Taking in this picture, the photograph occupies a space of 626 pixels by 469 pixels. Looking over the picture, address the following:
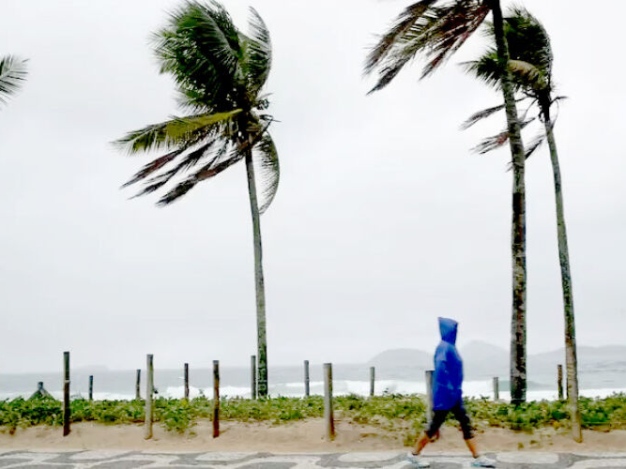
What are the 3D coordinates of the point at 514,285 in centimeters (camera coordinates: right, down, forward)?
(390, 99, 1256)

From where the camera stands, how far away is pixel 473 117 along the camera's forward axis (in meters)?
17.6

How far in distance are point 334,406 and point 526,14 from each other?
10.9 metres

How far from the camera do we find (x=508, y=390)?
5593 centimetres

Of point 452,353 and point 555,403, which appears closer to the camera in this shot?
point 452,353

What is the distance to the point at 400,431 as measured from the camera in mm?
10238

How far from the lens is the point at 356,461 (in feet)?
28.7

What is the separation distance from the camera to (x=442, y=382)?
776 centimetres

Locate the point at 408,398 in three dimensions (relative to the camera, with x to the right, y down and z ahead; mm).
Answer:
(2004, 3436, 13546)

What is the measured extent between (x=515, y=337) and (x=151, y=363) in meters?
6.91

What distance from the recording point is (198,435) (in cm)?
1108

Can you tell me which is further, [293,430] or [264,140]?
[264,140]

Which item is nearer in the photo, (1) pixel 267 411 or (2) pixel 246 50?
(1) pixel 267 411

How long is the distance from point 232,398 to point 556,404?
754 cm

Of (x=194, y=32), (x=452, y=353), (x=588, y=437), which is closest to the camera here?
(x=452, y=353)

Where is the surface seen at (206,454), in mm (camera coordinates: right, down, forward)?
(-1640, 3400, 9888)

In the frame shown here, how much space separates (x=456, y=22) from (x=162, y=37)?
329 inches

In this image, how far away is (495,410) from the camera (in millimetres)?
11052

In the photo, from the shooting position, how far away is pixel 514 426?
393 inches

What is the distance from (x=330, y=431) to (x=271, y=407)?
2438 millimetres

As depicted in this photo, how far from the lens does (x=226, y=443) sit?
10675mm

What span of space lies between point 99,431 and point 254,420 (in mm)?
2918

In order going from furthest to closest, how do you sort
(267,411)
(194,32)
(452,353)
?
(194,32), (267,411), (452,353)
